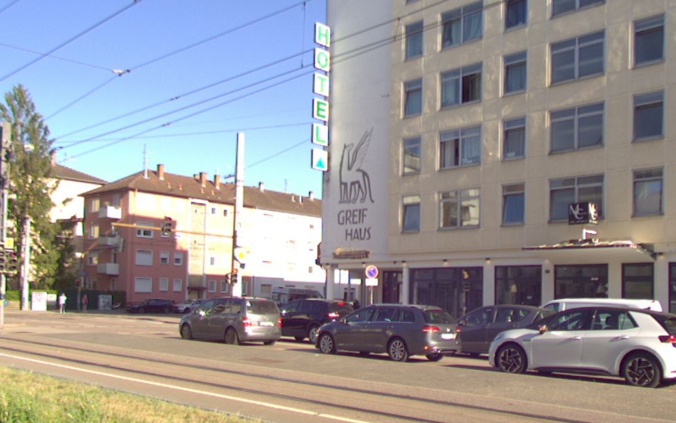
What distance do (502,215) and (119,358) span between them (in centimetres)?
1935

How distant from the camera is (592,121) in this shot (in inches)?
1091

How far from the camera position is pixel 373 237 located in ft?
115

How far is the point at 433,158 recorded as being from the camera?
32372mm

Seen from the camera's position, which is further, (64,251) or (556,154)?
(64,251)

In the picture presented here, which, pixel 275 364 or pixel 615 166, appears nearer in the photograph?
pixel 275 364

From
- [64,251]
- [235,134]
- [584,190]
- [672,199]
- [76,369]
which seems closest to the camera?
[76,369]

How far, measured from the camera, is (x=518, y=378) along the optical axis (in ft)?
37.5

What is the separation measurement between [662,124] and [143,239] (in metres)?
55.0

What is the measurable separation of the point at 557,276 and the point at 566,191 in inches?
137

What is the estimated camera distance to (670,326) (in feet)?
40.3

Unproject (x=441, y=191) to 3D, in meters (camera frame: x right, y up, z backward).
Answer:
(4.94, 0.90, -32.24)

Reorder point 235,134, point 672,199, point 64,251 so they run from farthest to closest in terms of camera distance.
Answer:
point 64,251 → point 235,134 → point 672,199

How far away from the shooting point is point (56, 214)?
7896cm

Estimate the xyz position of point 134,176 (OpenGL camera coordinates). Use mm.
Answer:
(-20802, 3438, -70948)

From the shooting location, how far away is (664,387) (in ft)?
34.3

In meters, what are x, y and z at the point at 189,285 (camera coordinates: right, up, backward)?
(-16.03, -7.78, -73.38)

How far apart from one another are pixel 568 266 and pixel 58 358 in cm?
2192

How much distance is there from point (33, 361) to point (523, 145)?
22307 mm

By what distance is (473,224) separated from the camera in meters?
30.4

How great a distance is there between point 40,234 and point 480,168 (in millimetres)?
47429

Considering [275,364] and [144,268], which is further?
[144,268]

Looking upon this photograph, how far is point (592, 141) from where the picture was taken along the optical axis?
88.0 ft
